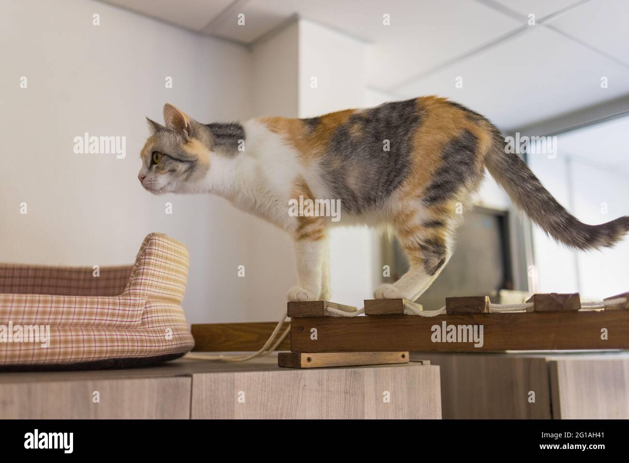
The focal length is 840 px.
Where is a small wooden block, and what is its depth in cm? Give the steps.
Position in the image: (339, 358)
Edges: (277, 361), (408, 357)
Size in the image = sqrt((408 - 277)^2 + (361 - 357)^2) = 131 px
Real size ≈ 16.5 cm
Depth = focal length * real size / size in the image = 840 * 16.5 / 131 = 105.8 cm
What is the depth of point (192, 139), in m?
1.09
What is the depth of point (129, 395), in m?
0.86
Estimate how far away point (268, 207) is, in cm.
108.3
